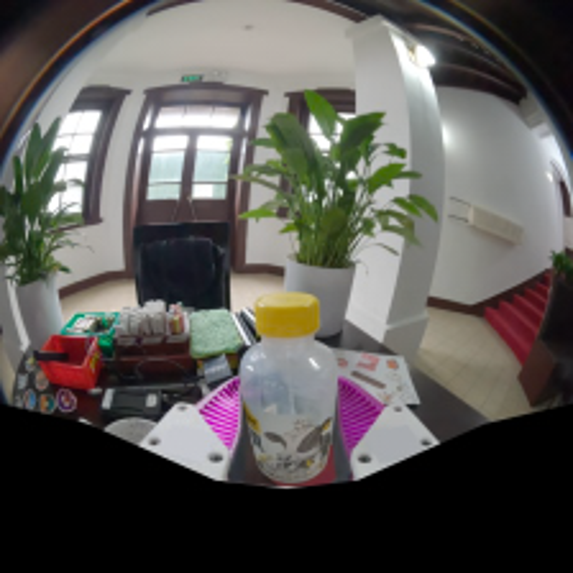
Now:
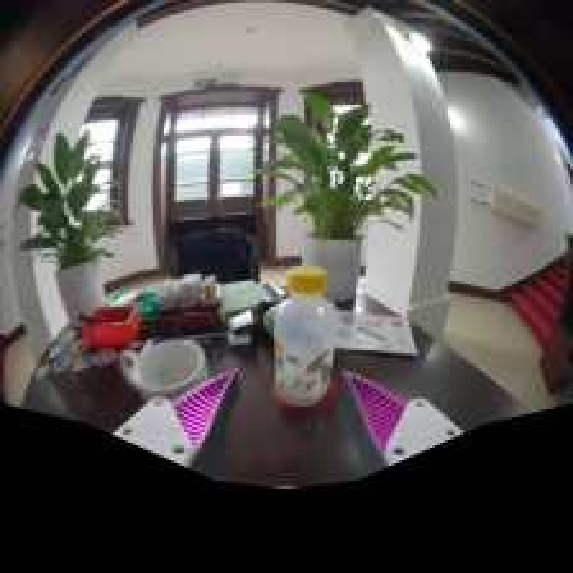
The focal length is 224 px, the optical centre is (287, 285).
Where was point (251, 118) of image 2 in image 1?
[232, 119]
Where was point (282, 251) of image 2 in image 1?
[252, 258]
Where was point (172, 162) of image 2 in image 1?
[148, 159]
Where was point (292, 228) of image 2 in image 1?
[265, 233]
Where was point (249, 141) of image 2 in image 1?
[226, 143]
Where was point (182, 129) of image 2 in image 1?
[162, 125]
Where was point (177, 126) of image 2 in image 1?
[157, 122]
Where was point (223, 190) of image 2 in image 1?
[195, 192]
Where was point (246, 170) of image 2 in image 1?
[220, 172]
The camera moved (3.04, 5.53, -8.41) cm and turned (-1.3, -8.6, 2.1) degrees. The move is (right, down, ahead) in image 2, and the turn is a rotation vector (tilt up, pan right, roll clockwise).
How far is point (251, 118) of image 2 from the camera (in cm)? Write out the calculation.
In image 1: (232, 119)
Lens distortion: too large to triangulate
Estimated depth ≈ 281.9 cm
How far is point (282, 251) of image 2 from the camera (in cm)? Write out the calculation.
In image 1: (252, 258)
Lens distortion: small
Without the rotation = (252, 258) rotated by (1.3, 8.6, -2.1) degrees = (285, 254)
Shift in x = 285 - 282 = 3 px, too small to triangulate
Estimated depth ≈ 343.5 cm
